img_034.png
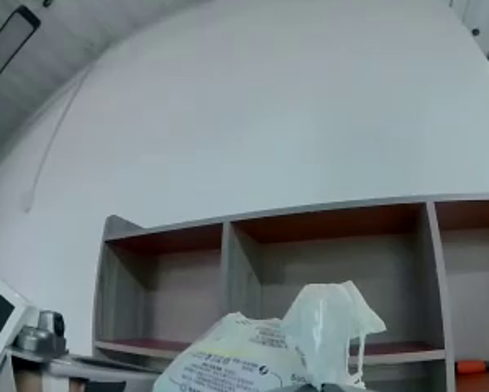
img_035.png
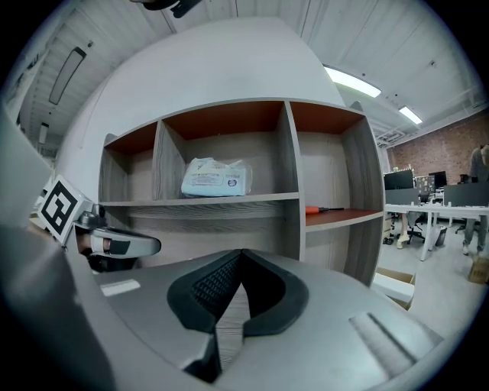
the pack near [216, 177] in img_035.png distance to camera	215mm.
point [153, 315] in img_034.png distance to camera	545mm.
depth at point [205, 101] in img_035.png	354mm.
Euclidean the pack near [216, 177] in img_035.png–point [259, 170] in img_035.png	158mm.
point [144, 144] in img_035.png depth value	309mm.
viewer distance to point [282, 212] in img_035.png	319mm.
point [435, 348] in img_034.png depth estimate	205mm.
